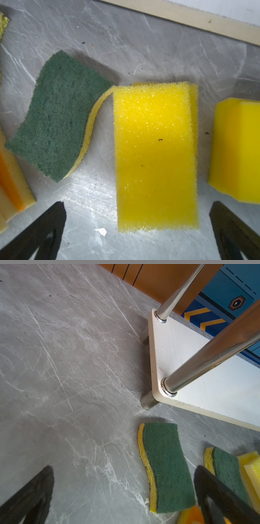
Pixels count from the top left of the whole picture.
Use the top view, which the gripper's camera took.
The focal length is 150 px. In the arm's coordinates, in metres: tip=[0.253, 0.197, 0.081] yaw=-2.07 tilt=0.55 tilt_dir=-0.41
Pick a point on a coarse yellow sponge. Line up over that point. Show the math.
Coarse yellow sponge: pixel (156, 155)
Going straight down, the gripper lands at: (140, 193)
Gap right in the image ≈ 0.014 m
Gap up in the image ≈ 0.029 m
Image right, in the arm's axes = (cos(yaw), sin(yaw)) = (cos(-2.07), sin(-2.07)) = (-0.479, -0.878)
Image up, in the arm's axes = (-sin(yaw), cos(yaw)) = (0.878, -0.479)
Move = gap right × image right + gap up × image up = 0.014 × (-0.479, -0.878) + 0.029 × (0.878, -0.479) = (0.019, -0.026) m
Goal = tip + move = (0.253, 0.197) + (0.019, -0.026) = (0.272, 0.171) m
Distance to move = √(0.019² + (-0.026)²) = 0.032 m
Lined up to begin with (within 0.02 m)? 0.032 ≥ 0.02, so no
